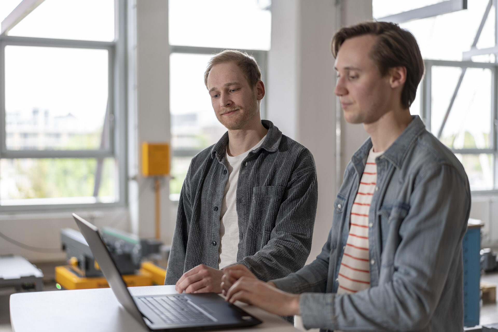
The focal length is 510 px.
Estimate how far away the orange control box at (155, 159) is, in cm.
557.4
